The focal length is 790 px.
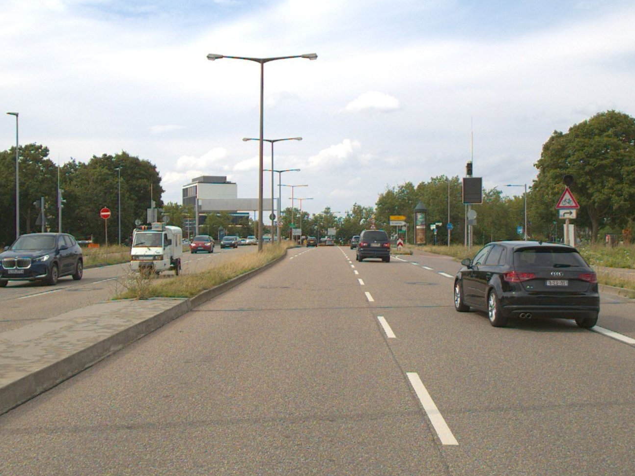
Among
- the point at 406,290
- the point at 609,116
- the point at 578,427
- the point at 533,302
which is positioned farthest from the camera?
the point at 609,116

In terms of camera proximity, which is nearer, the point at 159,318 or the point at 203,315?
the point at 159,318

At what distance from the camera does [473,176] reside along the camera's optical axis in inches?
2082

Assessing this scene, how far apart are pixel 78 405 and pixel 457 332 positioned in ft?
22.8

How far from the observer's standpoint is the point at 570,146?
2721 inches

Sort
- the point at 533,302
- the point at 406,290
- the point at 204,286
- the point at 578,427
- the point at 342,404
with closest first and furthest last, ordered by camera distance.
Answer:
the point at 578,427 → the point at 342,404 → the point at 533,302 → the point at 204,286 → the point at 406,290

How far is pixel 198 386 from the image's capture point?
7.90m

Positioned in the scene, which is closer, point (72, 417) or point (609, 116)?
point (72, 417)

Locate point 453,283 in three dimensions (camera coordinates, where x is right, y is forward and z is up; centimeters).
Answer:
(435, 2541, -140)

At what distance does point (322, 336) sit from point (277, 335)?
26.3 inches

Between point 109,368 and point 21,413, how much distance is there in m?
2.21

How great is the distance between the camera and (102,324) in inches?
431

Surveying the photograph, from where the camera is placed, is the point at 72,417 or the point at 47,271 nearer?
the point at 72,417

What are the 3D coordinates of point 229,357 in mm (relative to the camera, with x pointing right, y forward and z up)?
(-1068, 9644, -1385)

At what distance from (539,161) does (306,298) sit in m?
58.3

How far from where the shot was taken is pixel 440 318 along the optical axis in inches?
570

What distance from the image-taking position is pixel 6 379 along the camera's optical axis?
6981mm

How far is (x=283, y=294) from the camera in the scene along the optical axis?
64.4 ft

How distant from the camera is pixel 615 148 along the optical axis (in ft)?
225

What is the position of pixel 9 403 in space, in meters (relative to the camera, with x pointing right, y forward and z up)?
(-2.56, 6.59, -1.31)

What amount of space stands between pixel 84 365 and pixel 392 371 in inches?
132

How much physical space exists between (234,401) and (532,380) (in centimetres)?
331

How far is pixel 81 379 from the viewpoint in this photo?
8.09 metres
